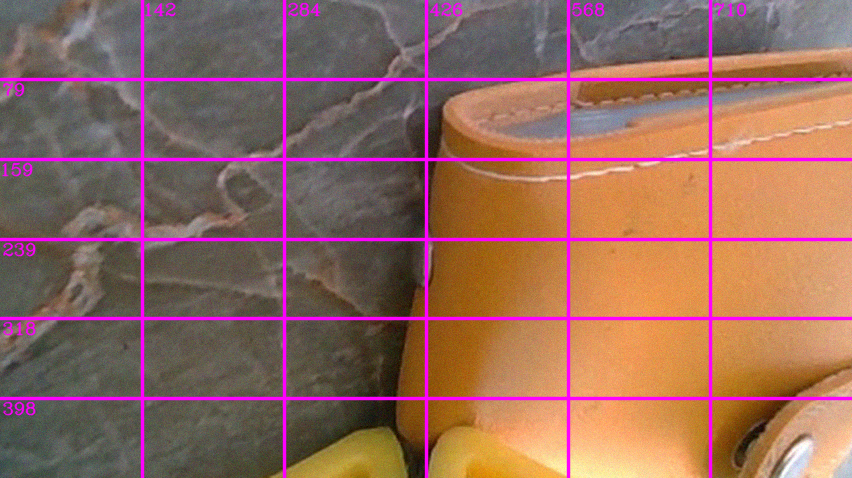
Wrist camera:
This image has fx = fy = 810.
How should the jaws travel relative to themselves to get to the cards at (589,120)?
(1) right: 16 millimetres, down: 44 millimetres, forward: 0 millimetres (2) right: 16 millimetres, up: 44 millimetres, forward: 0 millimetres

(2) right: 16 millimetres, up: 44 millimetres, forward: 0 millimetres

